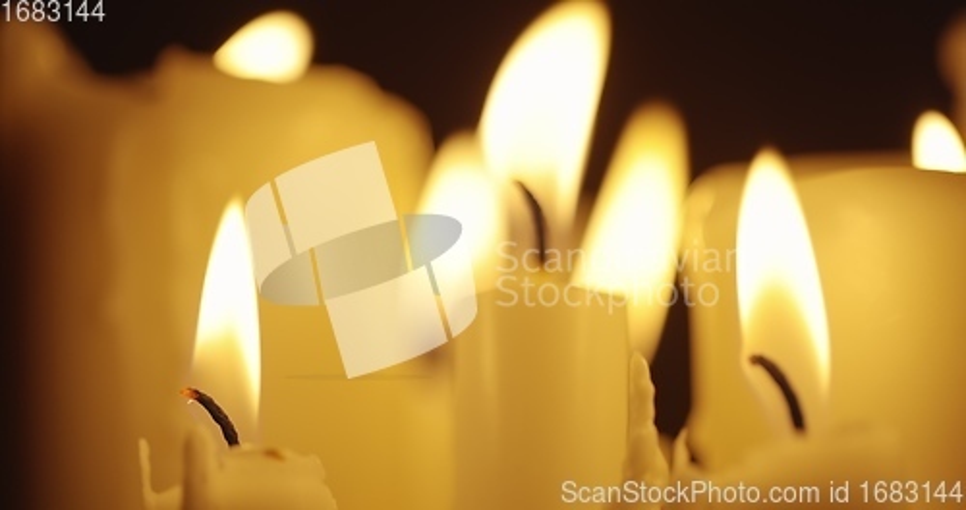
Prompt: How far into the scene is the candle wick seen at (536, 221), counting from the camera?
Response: about 22.0 cm

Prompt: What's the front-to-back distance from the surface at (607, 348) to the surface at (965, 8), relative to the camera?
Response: about 4.7 cm

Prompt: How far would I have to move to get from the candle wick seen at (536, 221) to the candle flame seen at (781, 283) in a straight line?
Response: about 3.1 cm

